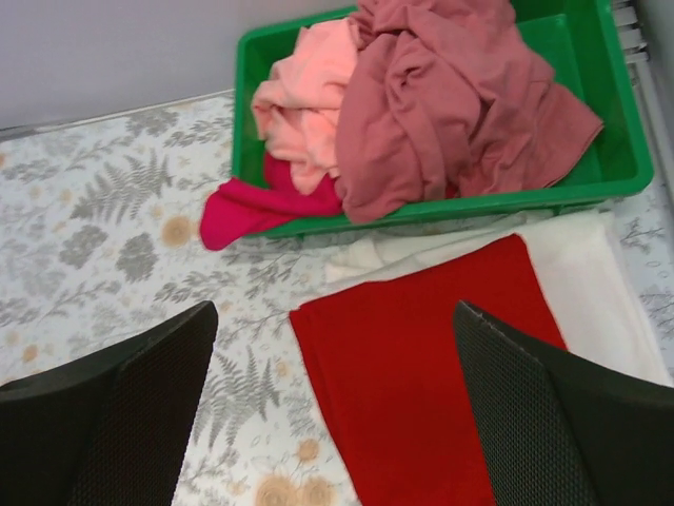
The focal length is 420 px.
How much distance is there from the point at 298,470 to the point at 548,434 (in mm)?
361

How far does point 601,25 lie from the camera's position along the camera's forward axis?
1.203 ft

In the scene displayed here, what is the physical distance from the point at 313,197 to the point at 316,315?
107mm

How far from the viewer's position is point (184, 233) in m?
0.493

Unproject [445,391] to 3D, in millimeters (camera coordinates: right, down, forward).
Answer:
(85, 105, 325)

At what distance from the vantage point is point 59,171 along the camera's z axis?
573 millimetres

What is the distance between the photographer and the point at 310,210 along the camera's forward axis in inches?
14.58

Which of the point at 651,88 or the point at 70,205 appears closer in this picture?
the point at 651,88

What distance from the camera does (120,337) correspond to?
0.478 metres

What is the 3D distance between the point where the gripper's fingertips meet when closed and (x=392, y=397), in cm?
20.9

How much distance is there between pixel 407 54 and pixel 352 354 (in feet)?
0.817

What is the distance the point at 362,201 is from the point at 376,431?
0.185 meters

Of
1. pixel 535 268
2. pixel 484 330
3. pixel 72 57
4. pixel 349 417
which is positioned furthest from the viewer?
pixel 72 57

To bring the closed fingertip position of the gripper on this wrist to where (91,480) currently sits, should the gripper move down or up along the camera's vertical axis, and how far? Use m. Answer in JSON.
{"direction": "down", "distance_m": 0.022}

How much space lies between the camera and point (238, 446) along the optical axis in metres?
0.411

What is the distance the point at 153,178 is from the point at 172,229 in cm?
8.1

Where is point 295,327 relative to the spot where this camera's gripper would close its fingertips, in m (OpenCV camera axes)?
(-0.037, 0.044, 0.229)

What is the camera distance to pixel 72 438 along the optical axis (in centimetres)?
6.9

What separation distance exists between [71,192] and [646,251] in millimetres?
671

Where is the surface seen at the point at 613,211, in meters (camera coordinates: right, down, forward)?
(0.255, -0.043, 0.379)

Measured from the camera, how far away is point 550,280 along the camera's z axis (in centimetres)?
35.2

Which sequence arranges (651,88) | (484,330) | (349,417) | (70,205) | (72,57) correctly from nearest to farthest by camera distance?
1. (484,330)
2. (349,417)
3. (651,88)
4. (72,57)
5. (70,205)

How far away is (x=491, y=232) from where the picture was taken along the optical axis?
0.384m

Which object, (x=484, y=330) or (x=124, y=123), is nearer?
(x=484, y=330)

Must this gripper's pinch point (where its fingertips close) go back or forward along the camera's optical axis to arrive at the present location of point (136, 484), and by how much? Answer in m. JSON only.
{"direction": "back", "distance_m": 0.058}

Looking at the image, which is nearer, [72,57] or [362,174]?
[362,174]

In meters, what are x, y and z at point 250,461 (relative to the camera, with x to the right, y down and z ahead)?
(-0.086, 0.200, 0.405)
